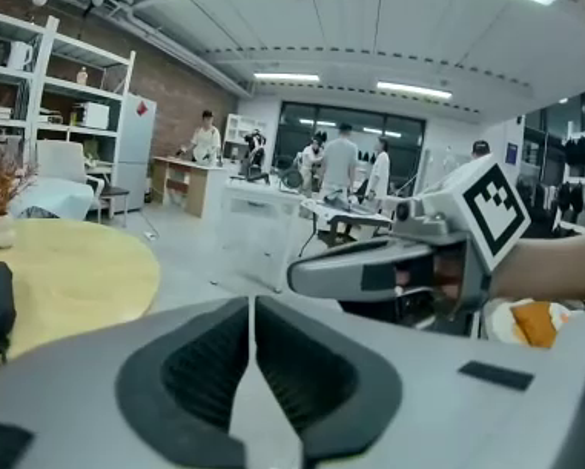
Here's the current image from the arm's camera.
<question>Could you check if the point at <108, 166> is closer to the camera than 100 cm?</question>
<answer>No.</answer>
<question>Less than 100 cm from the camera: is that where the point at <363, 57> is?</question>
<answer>No.</answer>
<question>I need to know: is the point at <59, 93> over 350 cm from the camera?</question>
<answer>No.</answer>
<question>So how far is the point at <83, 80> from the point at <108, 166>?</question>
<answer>100 cm.</answer>
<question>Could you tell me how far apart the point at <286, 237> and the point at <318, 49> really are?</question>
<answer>321 cm.</answer>
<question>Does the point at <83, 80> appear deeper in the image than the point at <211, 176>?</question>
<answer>No.</answer>
